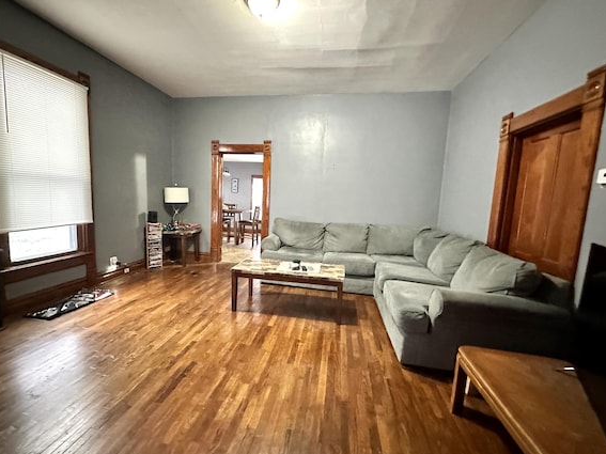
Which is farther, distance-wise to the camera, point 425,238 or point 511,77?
point 425,238

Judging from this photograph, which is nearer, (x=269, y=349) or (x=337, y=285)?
(x=269, y=349)

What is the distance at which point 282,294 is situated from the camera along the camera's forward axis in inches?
142

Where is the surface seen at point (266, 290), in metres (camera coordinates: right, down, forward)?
(-0.51, 0.86, 3.74)

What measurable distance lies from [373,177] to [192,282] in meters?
3.19

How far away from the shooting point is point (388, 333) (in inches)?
102

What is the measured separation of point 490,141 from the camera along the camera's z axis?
317cm

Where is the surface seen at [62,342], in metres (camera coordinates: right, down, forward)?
(-1.95, 0.94, 2.14)

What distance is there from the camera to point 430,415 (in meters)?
1.68

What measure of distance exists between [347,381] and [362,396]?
0.53 ft

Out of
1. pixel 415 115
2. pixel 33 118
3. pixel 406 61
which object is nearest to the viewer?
pixel 33 118

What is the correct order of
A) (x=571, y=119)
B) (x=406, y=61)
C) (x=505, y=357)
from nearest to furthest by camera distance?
(x=505, y=357) → (x=571, y=119) → (x=406, y=61)

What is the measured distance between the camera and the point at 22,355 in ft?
6.36

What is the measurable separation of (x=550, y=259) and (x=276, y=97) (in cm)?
410

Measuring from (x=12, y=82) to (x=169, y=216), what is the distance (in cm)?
280

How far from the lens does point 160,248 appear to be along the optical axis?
14.6ft

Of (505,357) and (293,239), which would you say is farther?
(293,239)

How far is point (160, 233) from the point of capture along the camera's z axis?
174 inches

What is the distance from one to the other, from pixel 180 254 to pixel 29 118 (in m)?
2.90

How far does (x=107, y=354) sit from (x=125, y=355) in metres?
0.14

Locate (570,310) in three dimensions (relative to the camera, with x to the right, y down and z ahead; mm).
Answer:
(1706, 540, 1893)

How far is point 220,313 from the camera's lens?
292cm

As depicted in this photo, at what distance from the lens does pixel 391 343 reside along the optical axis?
8.10ft
